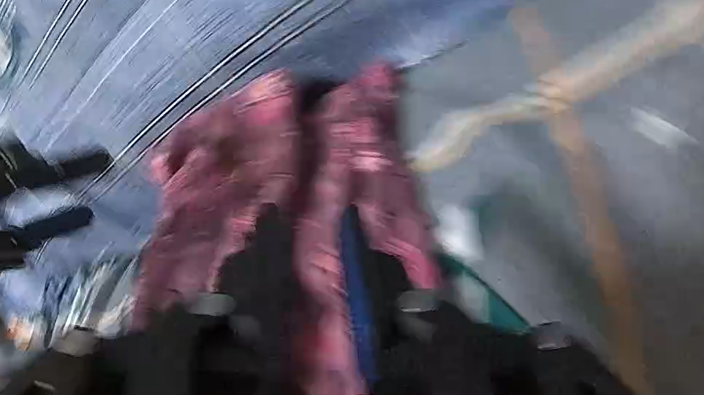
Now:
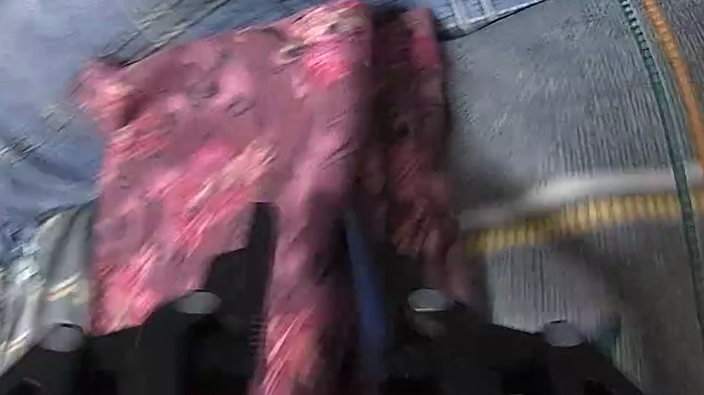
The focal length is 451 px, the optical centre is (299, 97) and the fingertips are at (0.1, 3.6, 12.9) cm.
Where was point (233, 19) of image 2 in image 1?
[265, 71]
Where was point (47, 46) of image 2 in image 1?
[121, 101]
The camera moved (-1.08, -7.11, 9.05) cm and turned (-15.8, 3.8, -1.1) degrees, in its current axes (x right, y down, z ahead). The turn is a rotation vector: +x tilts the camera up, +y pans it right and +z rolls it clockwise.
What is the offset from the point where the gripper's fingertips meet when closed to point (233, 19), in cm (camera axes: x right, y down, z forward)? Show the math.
In image 1: (265, 71)
Lens distortion: small
With the camera's turn undone = (265, 71) rotated by (15.8, -3.8, 1.1) degrees = (234, -61)
Shift in y = -61 - 19 = -80 px
Pixels from centre = -61 - 97 = -158 px
Depth = (focal length · move down - pixels from centre · move ahead) / shift = (451 · (-7.11) - (-158) · 9.05) / (-80) = (-3206.61 - (-1429.9)) / (-80) = -1776.71 / (-80) = 22.2 cm
Right of the camera = (x - centre x) · depth / focal length = (233 - 299) · 22.2 / 451 = -3.2 cm
Down from the camera = (y - centre y) · depth / focal length = (19 - 97) · 22.2 / 451 = -3.8 cm
Offset = (right, down, depth) - fingertips = (-3.2, -3.8, 22.2) - (0.1, 3.6, 12.9) = (-3.3, -7.4, 9.3) cm
If I closed now, would that point be between the fingertips? no
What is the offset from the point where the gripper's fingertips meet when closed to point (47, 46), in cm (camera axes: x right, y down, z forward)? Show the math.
In image 1: (121, 101)
Lens distortion: too large to triangulate
Depth ≈ 28.5 cm
Right of the camera ≈ -18.0 cm
Down from the camera ≈ -3.7 cm
Offset = (right, down, depth) - fingertips = (-18.0, -3.7, 28.5) - (0.1, 3.6, 12.9) = (-18.1, -7.3, 15.6) cm
If I closed now, would that point be between the fingertips? no
